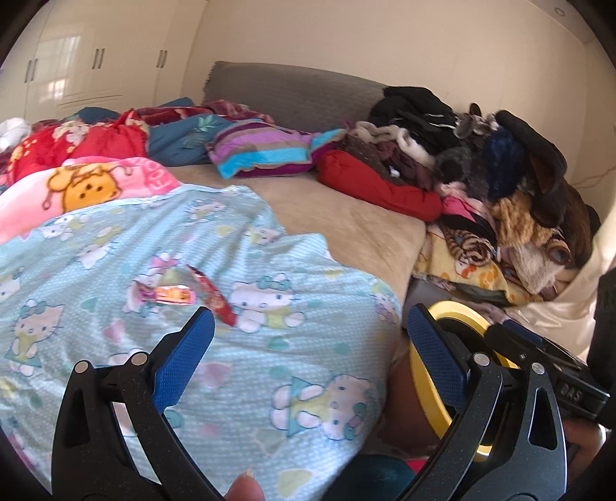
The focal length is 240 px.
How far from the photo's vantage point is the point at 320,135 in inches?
36.75

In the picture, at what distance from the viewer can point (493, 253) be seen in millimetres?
729

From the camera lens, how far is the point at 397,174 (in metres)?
0.93

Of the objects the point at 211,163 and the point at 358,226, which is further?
the point at 211,163

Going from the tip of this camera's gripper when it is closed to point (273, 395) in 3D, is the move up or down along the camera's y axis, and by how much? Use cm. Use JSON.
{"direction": "down", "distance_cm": 11.3}

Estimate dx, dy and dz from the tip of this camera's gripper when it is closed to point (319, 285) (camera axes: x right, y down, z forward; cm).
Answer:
(1.9, 2.7, 23.0)

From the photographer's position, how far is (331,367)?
24.9 centimetres

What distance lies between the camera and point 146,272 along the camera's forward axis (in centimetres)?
28.0

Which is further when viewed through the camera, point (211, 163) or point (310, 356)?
point (211, 163)

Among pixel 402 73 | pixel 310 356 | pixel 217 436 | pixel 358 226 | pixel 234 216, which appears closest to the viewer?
pixel 217 436

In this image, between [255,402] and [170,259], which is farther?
[170,259]

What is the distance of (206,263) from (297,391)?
0.23 m

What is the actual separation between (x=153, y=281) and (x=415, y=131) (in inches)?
40.81

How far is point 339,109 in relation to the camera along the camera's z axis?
136.2 centimetres

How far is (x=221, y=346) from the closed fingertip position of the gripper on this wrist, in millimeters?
157

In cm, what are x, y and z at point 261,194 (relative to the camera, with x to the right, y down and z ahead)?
(-13.1, -14.3, 65.1)

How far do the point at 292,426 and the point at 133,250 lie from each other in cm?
32.6

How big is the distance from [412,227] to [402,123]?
513 mm

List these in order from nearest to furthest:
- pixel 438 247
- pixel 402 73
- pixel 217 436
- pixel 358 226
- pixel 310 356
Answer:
pixel 217 436 → pixel 310 356 → pixel 358 226 → pixel 438 247 → pixel 402 73

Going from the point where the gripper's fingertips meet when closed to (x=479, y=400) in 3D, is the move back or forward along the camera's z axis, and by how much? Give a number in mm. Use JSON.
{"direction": "back", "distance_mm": 86}

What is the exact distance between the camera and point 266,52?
158.6 cm

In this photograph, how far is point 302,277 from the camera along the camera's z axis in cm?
36.2

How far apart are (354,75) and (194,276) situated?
70.16 inches

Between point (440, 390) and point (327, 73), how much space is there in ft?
6.09

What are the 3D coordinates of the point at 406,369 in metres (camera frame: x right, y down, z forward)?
(0.124, 0.155, 0.248)

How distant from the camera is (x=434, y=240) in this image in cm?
83.9

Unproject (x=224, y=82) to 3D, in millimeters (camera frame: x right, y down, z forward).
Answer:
(-739, -1443, 1646)
